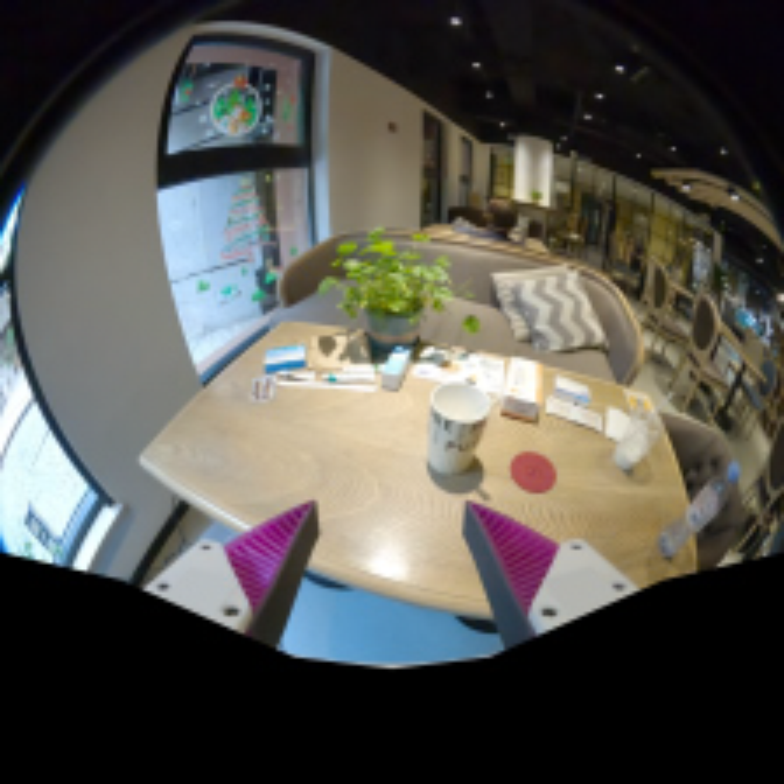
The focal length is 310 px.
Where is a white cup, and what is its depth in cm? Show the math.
Pixel: (463, 400)
Edge pixels: (454, 475), (463, 388)
Size in pixels = √((463 - 454)² + (475 - 388)²) = 87 px
True size ≈ 14.0 cm
Distance = focal length · true size / size in pixels = 310 · 14.0 / 87 = 49.9 cm
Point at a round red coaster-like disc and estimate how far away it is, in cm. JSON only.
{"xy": [533, 470], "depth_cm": 48.5}
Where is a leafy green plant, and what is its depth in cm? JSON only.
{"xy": [393, 281], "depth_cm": 64.7}
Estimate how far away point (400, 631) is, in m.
0.704
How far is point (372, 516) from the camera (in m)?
0.423
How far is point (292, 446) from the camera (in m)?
0.524
